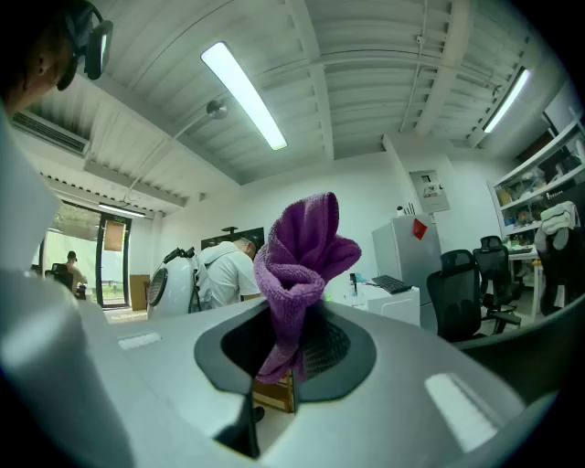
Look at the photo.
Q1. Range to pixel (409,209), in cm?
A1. 126.7 centimeters.

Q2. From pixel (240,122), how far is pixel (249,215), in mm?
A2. 1309 millimeters.

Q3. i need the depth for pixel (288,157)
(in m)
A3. 2.001 meters.

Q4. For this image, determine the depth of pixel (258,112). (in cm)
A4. 91.2 centimeters.

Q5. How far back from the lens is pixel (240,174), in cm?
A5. 225.0 centimeters.

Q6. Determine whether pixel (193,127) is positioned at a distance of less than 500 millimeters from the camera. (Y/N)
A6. N.

